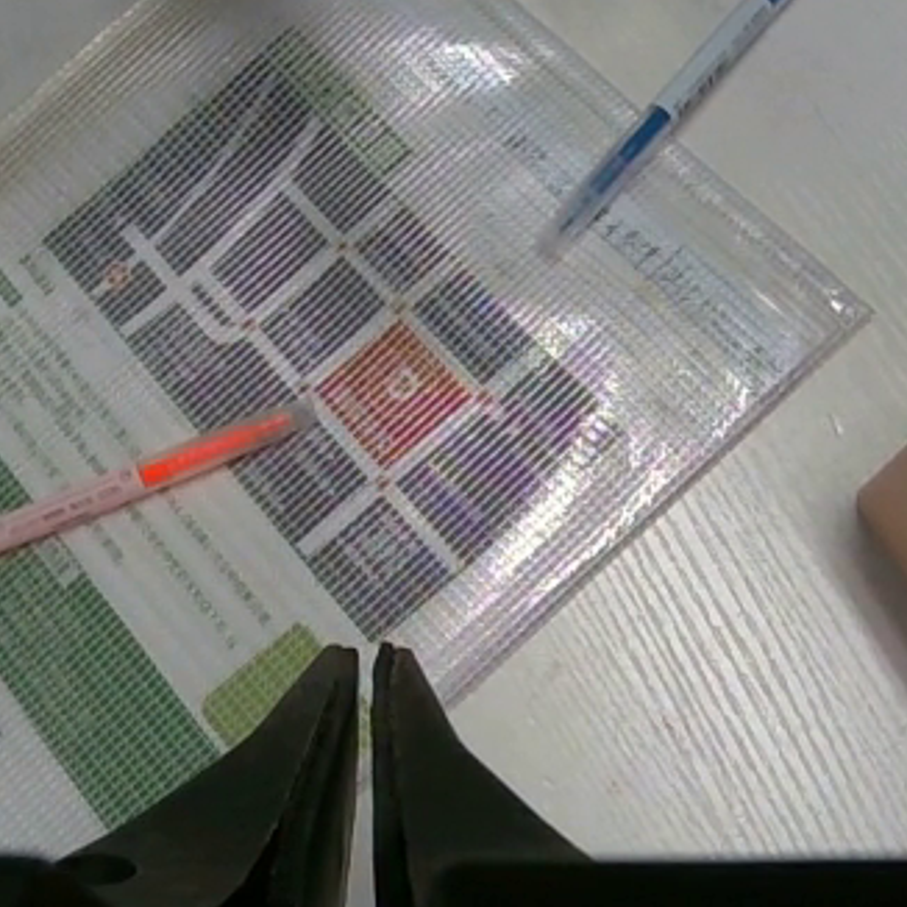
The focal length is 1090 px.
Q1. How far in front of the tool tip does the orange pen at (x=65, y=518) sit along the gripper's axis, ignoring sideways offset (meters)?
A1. approximately 0.125 m

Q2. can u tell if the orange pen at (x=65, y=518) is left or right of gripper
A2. left

